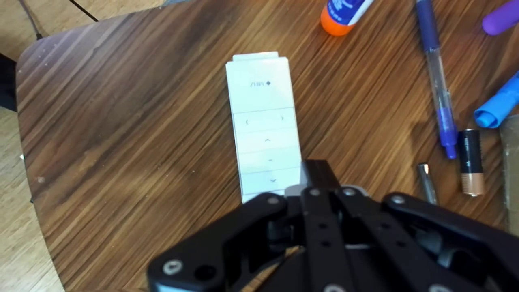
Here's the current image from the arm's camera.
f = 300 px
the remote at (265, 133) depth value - 0.202 metres.
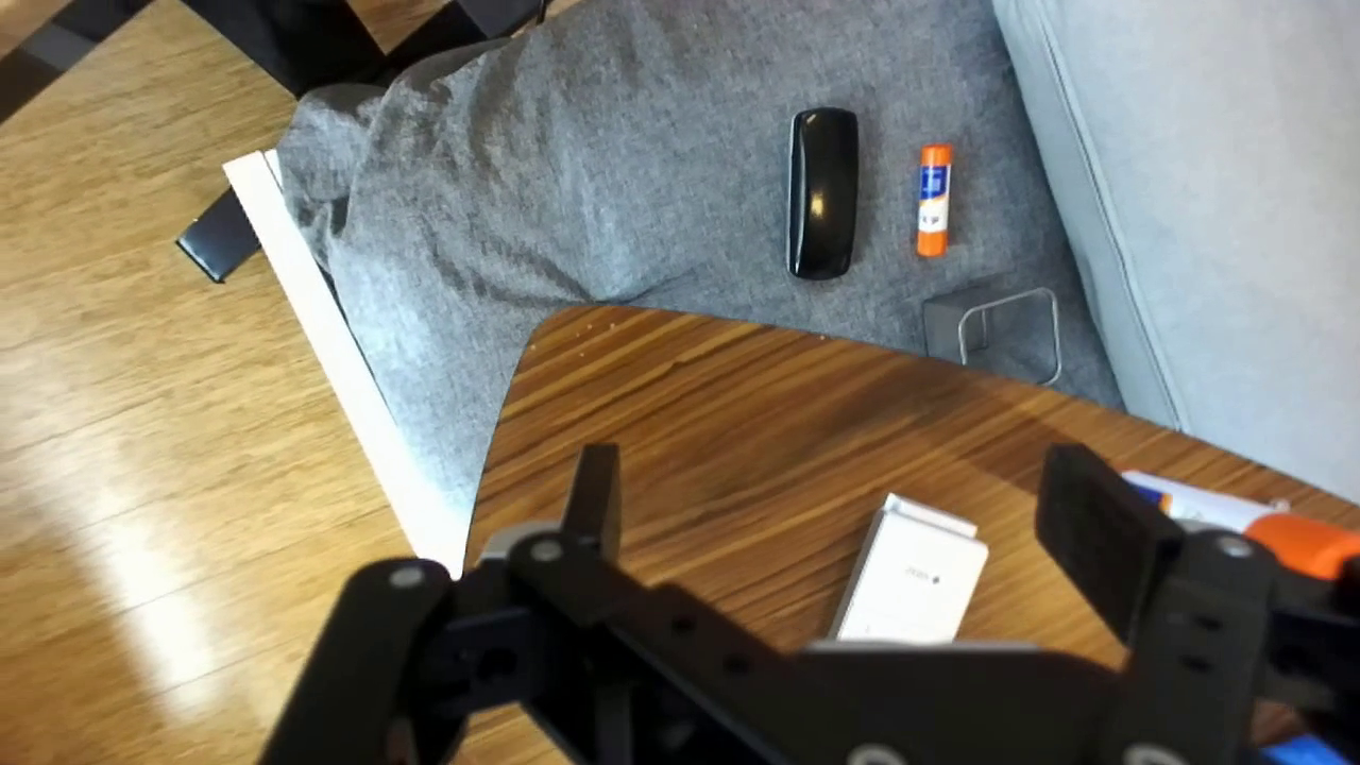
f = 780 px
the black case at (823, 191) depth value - 0.729 metres.
